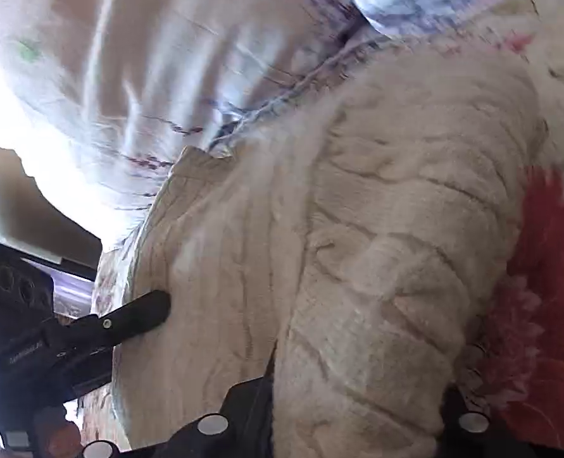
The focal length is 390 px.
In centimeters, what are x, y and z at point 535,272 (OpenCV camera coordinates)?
(7.7, 1.3, 10.0)

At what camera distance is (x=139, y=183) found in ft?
1.162

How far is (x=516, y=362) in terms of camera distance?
96mm

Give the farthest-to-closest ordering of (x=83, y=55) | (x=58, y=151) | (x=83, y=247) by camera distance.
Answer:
(x=83, y=247)
(x=58, y=151)
(x=83, y=55)

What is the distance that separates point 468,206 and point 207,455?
0.273 feet

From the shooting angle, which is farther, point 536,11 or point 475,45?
point 475,45

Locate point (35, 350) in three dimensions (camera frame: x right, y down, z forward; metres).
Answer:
(-0.130, 0.058, 0.165)

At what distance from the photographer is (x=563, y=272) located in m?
0.093

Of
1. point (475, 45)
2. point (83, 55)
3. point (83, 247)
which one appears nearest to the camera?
point (475, 45)

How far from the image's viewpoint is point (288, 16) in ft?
0.686

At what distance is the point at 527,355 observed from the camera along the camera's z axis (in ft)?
0.307

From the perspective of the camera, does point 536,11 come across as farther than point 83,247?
No

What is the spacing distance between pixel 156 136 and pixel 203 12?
0.385 feet

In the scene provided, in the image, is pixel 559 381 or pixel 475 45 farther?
pixel 475 45

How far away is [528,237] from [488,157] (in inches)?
1.46

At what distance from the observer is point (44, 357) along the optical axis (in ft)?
0.544

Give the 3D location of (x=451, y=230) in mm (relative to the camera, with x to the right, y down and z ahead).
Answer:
(39, 0, 85)

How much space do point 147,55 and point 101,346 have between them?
183 mm

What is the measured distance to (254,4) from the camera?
0.204 m

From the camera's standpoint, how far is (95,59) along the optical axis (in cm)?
23.3

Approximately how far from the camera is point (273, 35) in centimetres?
21.9

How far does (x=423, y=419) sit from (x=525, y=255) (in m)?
0.065

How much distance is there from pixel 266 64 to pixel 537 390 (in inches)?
9.10
